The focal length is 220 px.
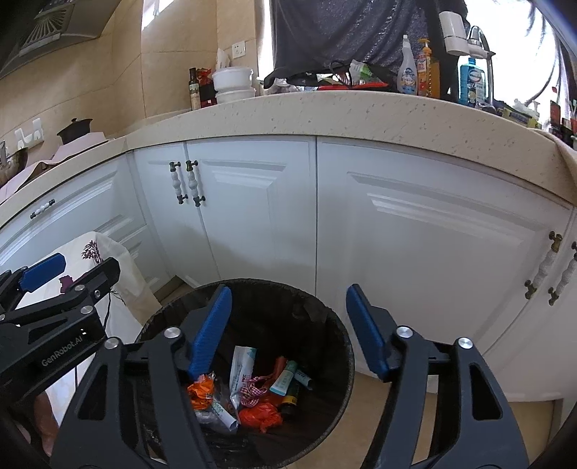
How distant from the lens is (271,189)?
0.40 m

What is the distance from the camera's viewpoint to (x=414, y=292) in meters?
0.33

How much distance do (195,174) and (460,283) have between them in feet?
1.93

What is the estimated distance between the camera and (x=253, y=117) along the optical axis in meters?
0.31

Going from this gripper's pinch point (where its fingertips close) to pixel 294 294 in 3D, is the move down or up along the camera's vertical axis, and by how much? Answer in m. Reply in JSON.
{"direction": "down", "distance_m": 0.048}

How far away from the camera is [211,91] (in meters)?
0.80

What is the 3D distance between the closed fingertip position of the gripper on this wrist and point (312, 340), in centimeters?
18.8

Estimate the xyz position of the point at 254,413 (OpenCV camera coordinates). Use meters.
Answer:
(-0.049, 0.257, 0.236)

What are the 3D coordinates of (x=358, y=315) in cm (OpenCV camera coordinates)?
(3.2, 3.8, 9.5)

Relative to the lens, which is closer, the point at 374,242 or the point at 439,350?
the point at 439,350

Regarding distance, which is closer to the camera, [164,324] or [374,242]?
[164,324]

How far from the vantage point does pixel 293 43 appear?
0.73 meters

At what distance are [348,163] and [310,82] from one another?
666 mm

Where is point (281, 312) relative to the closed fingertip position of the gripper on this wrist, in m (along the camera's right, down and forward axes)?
(-0.013, 0.080, 0.184)

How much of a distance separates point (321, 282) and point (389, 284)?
0.470 feet

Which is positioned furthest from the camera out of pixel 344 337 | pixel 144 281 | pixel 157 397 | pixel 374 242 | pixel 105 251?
pixel 144 281

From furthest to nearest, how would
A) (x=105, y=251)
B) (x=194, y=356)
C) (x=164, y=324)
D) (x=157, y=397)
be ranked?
(x=105, y=251) → (x=164, y=324) → (x=194, y=356) → (x=157, y=397)

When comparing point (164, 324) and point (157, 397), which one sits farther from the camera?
point (164, 324)

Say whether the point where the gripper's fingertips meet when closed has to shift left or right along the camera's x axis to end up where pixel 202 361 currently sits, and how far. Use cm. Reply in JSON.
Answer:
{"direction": "left", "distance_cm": 3.4}

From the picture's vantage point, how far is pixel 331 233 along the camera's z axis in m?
0.37

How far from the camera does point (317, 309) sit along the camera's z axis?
0.885ft

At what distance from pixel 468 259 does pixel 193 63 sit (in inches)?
48.38

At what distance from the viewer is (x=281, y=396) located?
0.861 feet

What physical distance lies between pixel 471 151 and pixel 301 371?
389 millimetres

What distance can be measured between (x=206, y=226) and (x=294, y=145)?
36.5cm

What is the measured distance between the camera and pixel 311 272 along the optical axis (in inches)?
17.62

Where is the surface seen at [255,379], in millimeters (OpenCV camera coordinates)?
(-51, 216, 275)
